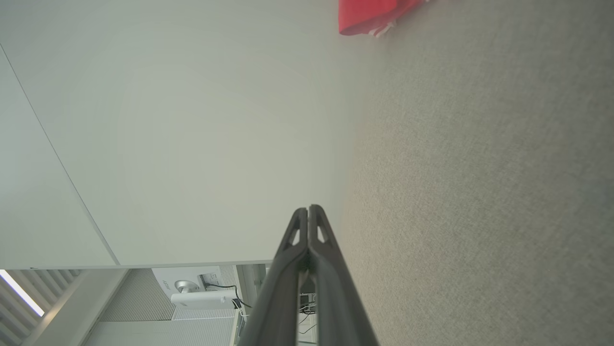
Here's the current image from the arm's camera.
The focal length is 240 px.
1. How do the spot at x=489, y=142 and the spot at x=451, y=151 compare, which is closer to the camera?
spot at x=489, y=142
2. Seen from the camera, which is farther off, the spot at x=420, y=246 or the spot at x=145, y=76?
spot at x=145, y=76
3. Estimate the camera's range to the spot at x=213, y=112. Use centimetres. Just the number.
45.5
4. In this picture, how far from the camera is the spot at x=509, y=178 (centimetres)? Just the number.
12.6
